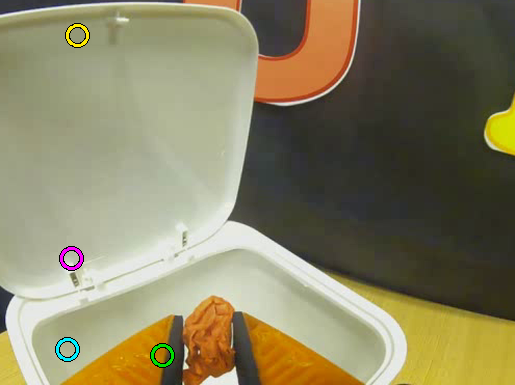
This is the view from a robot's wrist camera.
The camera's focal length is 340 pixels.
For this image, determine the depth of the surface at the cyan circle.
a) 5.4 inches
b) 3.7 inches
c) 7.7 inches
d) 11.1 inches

c) 7.7 inches

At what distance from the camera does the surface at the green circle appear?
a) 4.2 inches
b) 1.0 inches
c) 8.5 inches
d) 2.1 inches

a) 4.2 inches

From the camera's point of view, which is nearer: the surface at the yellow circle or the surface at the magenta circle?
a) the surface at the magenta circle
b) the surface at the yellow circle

b) the surface at the yellow circle

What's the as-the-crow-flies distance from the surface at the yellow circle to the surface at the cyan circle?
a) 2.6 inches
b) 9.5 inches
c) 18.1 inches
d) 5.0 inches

b) 9.5 inches

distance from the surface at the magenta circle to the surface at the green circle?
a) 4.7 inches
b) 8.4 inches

a) 4.7 inches

